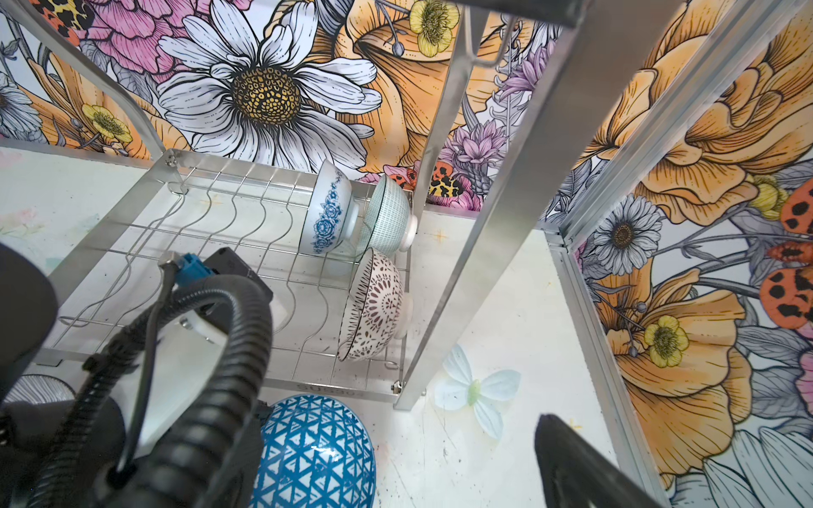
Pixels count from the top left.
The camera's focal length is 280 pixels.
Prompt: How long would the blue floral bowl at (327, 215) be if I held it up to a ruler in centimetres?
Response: close to 9.6cm

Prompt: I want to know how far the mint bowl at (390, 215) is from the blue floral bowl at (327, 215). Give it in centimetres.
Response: approx 7.2cm

